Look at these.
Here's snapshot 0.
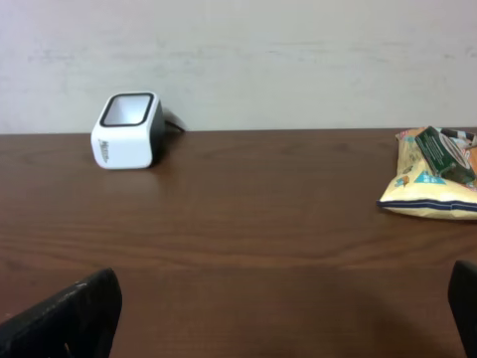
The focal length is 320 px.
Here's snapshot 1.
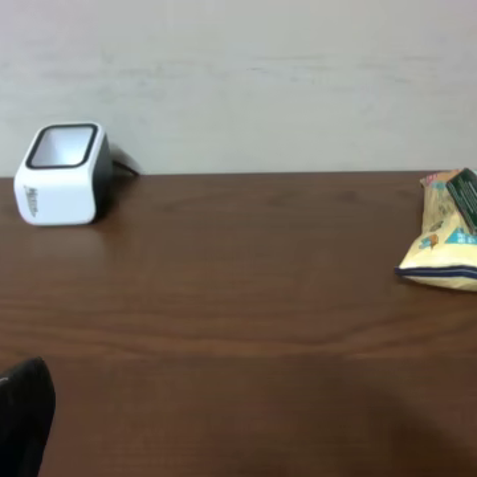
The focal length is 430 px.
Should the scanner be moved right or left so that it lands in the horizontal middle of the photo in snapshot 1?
right
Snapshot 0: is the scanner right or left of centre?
left
